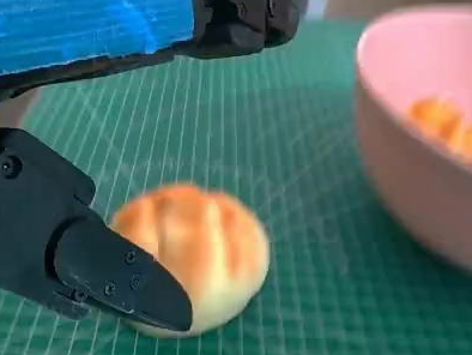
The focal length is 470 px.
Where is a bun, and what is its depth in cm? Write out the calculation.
Location: (199, 253)
Edge pixels: (180, 183), (209, 329)
Size in the image = √((209 − 180)² + (329 − 183)²) = 149 px
Actual size ≈ 7.0 cm
Depth = focal length × actual size ÷ size in the image = 470 × 7.0 ÷ 149 = 22.1 cm
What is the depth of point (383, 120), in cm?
21.5
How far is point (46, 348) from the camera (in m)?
0.207
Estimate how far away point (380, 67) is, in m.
0.294
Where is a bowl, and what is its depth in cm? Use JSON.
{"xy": [460, 163], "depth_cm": 18.5}
